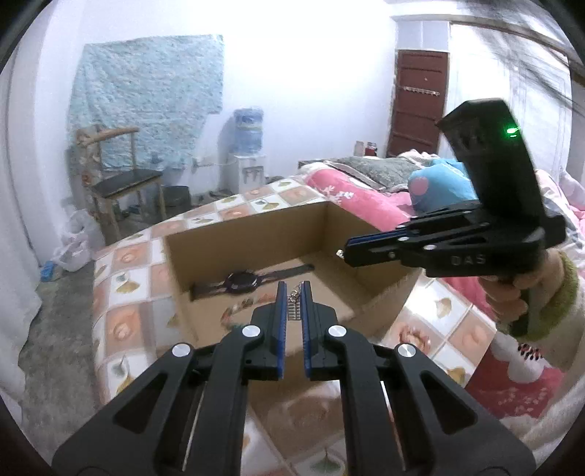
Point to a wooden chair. 120,179
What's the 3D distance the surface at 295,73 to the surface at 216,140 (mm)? 985
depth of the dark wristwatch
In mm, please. 346
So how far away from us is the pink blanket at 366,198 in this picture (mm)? 641
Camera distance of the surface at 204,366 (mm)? 65
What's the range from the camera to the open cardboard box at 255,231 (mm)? 355
